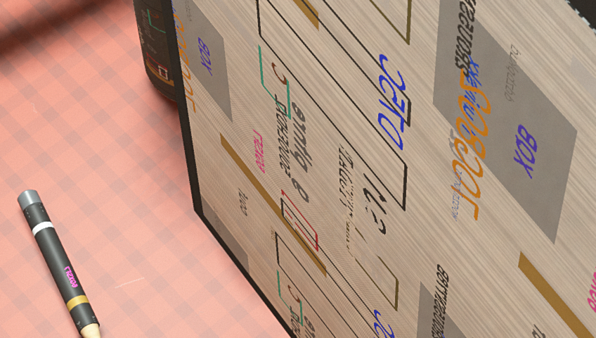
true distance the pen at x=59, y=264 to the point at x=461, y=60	41.8 cm
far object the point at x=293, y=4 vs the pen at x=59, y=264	the pen at x=59, y=264
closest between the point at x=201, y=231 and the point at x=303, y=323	the point at x=303, y=323
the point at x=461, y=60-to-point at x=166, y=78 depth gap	41.9 cm
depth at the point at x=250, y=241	67.2 cm
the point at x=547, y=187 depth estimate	40.5 cm
